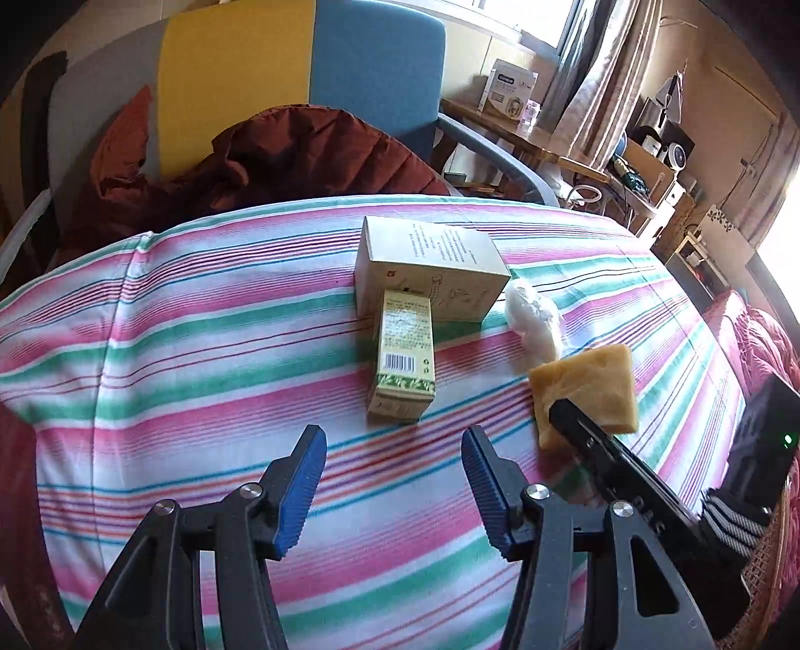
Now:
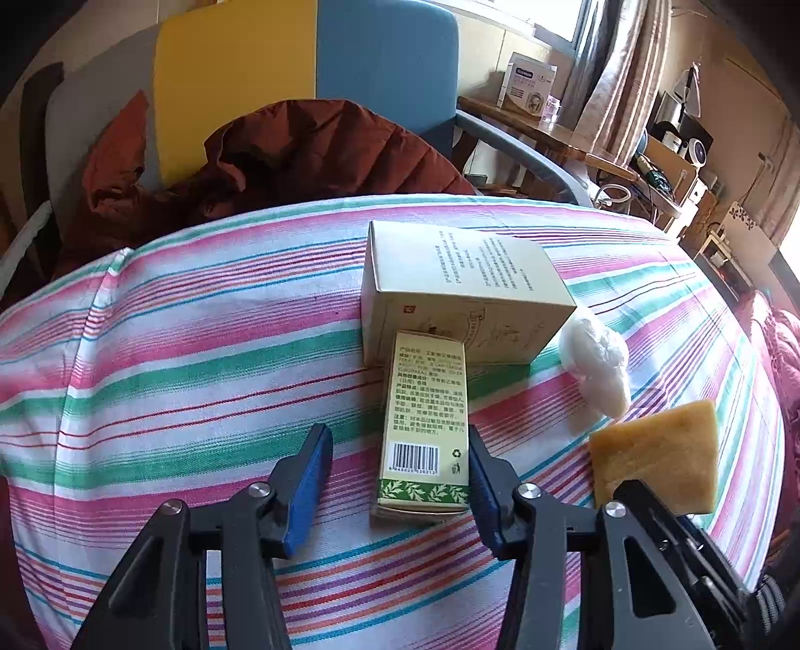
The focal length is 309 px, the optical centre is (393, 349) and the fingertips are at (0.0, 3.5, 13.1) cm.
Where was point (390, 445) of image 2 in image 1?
[383, 355]
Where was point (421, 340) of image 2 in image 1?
[401, 295]
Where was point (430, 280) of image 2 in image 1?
[405, 255]
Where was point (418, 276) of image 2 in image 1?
[397, 251]
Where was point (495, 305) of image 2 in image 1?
[449, 273]
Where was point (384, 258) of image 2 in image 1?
[375, 239]
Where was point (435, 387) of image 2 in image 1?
[411, 323]
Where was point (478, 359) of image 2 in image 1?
[441, 315]
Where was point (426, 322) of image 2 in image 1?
[402, 283]
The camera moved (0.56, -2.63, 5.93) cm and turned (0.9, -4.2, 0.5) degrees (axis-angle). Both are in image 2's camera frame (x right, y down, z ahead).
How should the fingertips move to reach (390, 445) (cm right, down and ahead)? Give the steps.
Match in image 1: (383, 355)
Lens distortion: small
Without the rotation = (383, 355) rotated by (-0.9, 4.2, -0.5) degrees = (406, 360)
Parallax in y = 360 − 445 = -85 px
Pixels from centre = 360 − 349 = 11 px
Depth = (focal length × move down − pixels from centre × move ahead) / parallax = (309 × (-2.63) − 11 × 5.93) / (-85) = (-812.67 − 65.23) / (-85) = -877.9 / (-85) = 10.3 cm
Right of the camera = (x − centre x) × depth / focal length = (390 − 393) × 10.3 / 309 = -0.1 cm
Down from the camera = (y − centre y) × depth / focal length = (445 − 349) × 10.3 / 309 = 3.2 cm
Offset = (right, down, depth) − fingertips = (-0.1, 3.2, 10.3) − (0.0, 3.5, 13.1) = (-0.1, -0.3, -2.8) cm
Between the fingers? maybe
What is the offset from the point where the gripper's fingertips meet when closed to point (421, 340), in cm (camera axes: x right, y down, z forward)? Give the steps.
Match in image 1: (401, 295)
Lens distortion: small
Without the rotation = (401, 295) rotated by (-0.9, 4.2, -0.5) degrees = (423, 300)
Parallax in y = 300 − 340 = -40 px
Pixels from centre = 300 − 349 = -49 px
Depth = (focal length × move down − pixels from centre × move ahead) / parallax = (309 × (-2.63) − (-49) × 5.93) / (-40) = (-812.67 − (-290.57)) / (-40) = -522.1 / (-40) = 13.1 cm
Right of the camera = (x − centre x) × depth / focal length = (421 − 393) × 13.1 / 309 = 1.2 cm
Down from the camera = (y − centre y) × depth / focal length = (340 − 349) × 13.1 / 309 = -0.4 cm
Offset = (right, down, depth) − fingertips = (1.2, -0.4, 13.1) − (0.0, 3.5, 13.1) = (1.2, -3.9, 0.0) cm
Between the fingers? no
